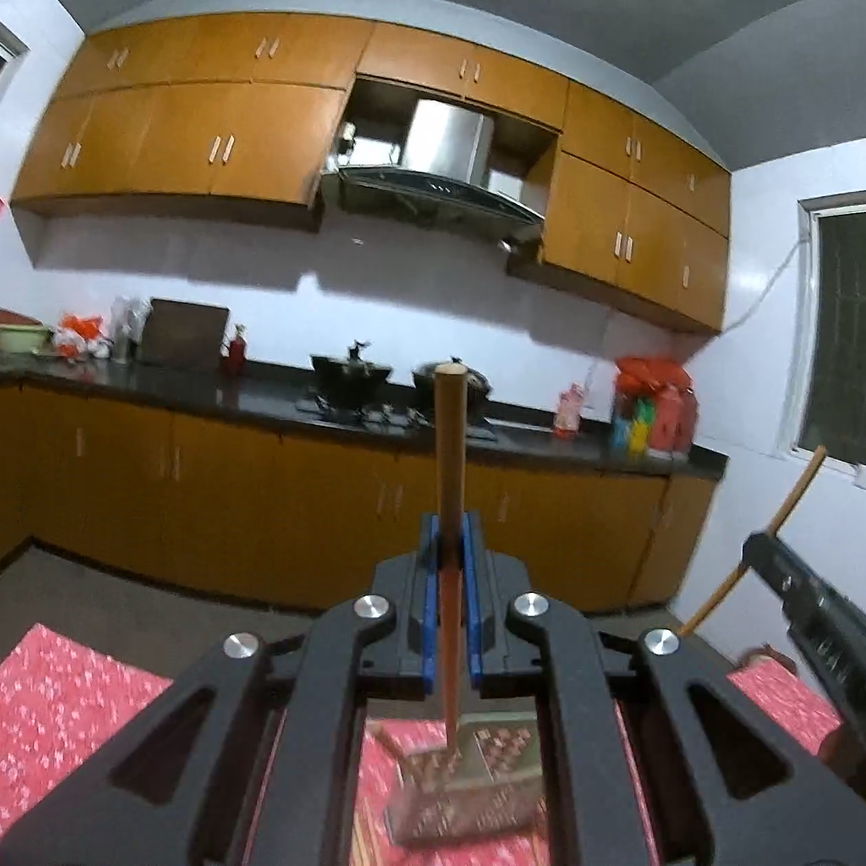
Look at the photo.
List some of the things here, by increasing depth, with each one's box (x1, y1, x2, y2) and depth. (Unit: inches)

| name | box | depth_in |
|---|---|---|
| range hood | [322, 99, 543, 246] | 51.6 |
| gas stove | [296, 391, 498, 442] | 58.4 |
| black cutting board | [138, 299, 230, 371] | 60.9 |
| red sauce bottle | [223, 324, 246, 377] | 63.5 |
| pink bottle | [647, 385, 684, 458] | 72.5 |
| pink bottle | [675, 388, 698, 459] | 74.5 |
| yellow bottle | [627, 398, 654, 455] | 77.4 |
| pink bottle | [553, 384, 585, 440] | 78.2 |
| red plastic bag | [615, 356, 692, 397] | 78.5 |

